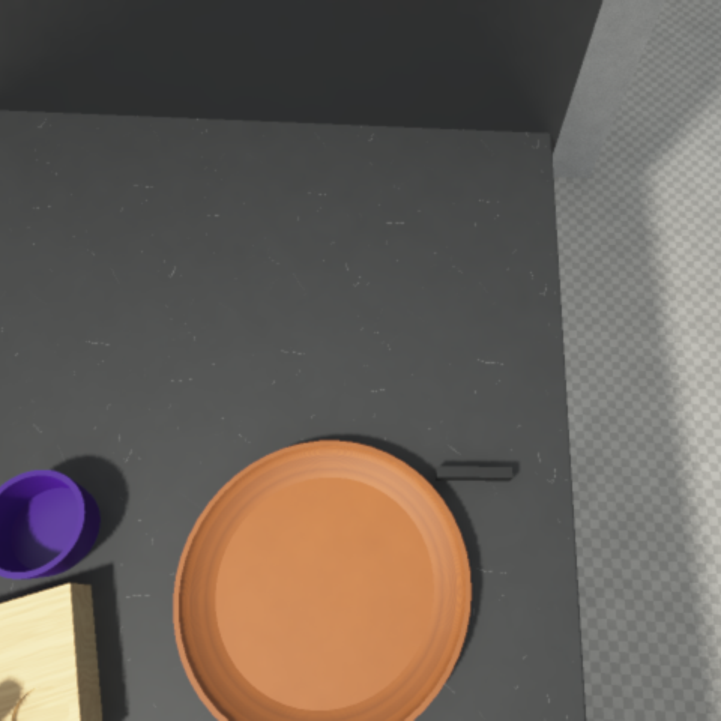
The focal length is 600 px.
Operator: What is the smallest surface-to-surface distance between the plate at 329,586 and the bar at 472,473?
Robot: 1.2 cm
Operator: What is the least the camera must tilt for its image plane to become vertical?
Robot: 66°
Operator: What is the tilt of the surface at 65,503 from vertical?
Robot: 90°
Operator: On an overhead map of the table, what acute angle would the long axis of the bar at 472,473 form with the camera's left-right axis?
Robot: 2°
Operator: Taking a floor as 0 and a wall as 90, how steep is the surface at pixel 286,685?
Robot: 0°
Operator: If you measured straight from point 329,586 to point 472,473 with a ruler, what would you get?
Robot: 16.1 cm
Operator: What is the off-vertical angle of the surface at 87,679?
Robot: 0°
